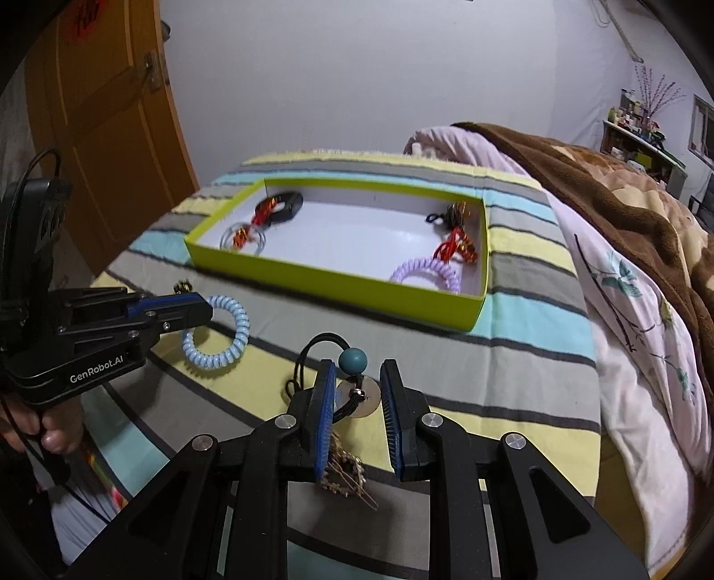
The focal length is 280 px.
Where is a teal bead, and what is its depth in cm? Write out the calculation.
Position in the image: (353, 359)
Endpoints: (348, 348), (357, 374)
Apparent span = √((357 - 348)² + (374 - 348)²) = 28 px
Physical span ≈ 1.3 cm
Distance from the camera = focal length × physical span / apparent span = 280 × 1.3 / 28 = 13.0 cm
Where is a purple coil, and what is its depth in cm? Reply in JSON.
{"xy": [422, 264], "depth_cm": 21.6}
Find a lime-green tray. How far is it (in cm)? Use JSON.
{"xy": [442, 308], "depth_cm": 17.6}
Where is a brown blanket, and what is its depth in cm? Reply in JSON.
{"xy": [569, 184], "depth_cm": 44.1}
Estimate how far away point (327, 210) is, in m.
0.309
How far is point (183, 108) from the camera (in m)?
0.908
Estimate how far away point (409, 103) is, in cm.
109.2
